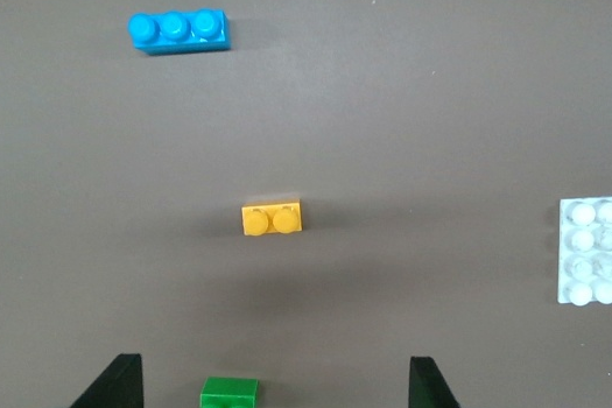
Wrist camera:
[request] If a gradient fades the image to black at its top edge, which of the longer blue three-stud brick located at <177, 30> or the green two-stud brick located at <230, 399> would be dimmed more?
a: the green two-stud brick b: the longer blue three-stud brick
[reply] b
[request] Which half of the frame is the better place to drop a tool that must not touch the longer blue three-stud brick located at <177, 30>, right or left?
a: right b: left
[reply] a
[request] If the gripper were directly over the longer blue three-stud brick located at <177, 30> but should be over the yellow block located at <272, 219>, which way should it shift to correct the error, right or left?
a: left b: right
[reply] b
